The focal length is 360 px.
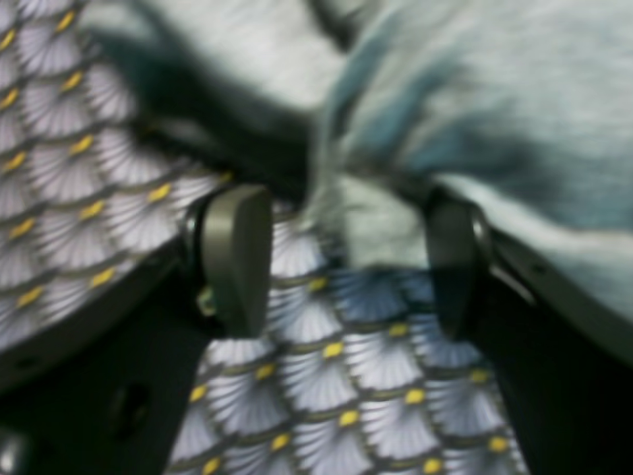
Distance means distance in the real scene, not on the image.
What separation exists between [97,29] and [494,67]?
127 mm

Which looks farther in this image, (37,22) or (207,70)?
(37,22)

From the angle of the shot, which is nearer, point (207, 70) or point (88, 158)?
point (207, 70)

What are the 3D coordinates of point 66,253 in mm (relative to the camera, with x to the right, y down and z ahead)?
(-102, 7, 158)

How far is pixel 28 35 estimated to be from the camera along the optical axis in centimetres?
16.5

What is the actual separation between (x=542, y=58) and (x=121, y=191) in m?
0.16

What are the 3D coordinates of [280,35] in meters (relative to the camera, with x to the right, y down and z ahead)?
(-0.012, -0.068, 0.122)

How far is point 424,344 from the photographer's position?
14.5cm

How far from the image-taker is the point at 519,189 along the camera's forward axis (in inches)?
3.46

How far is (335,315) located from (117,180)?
10.7 centimetres

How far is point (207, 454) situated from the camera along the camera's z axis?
147 millimetres

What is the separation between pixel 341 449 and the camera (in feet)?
0.47

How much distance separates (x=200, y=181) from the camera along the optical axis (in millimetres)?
157

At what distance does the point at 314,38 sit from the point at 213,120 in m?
0.05

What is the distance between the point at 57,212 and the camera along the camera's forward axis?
0.523ft

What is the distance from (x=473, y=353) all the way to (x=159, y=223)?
0.14 metres

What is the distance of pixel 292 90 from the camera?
11.9 cm

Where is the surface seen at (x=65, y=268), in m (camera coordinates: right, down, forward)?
(-0.102, 0.013, 0.157)

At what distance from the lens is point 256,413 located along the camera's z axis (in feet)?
0.48

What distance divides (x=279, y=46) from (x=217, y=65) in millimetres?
21

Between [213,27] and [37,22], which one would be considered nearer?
[213,27]
